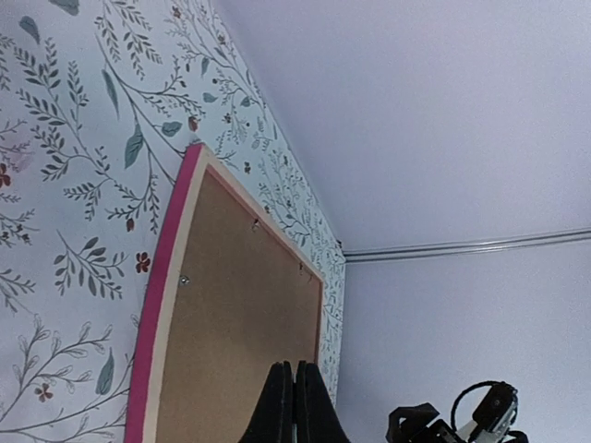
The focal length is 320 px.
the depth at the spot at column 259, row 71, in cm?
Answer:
45 cm
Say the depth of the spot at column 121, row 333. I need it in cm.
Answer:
19 cm
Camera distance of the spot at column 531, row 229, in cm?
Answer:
77 cm
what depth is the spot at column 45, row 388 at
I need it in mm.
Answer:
127 mm
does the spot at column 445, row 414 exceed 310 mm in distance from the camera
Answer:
Yes
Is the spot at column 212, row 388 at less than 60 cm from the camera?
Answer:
Yes
